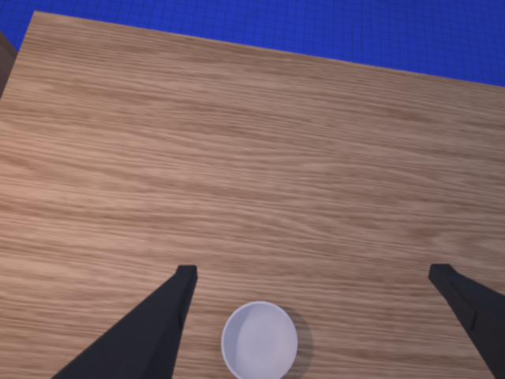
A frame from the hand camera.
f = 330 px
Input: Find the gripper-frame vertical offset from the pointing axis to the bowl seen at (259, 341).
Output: Down: 24.2 centimetres.
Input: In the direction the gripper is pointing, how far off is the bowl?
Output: 20.7 centimetres.
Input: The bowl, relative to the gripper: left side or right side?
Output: Left.
